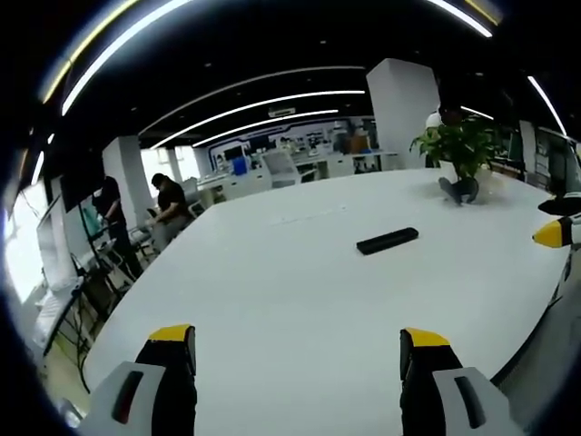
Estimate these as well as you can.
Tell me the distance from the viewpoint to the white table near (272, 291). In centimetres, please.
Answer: Approximately 32.5 centimetres.
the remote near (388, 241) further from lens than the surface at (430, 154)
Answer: No.
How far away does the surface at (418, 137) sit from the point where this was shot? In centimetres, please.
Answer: The camera is 62.1 centimetres from the surface at (418, 137).
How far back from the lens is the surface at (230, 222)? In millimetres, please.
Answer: Looks like 725 millimetres.
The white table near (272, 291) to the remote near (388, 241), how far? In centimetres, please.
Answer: Close to 25.5 centimetres.
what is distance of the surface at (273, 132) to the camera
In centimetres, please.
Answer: 467.2 centimetres or so.
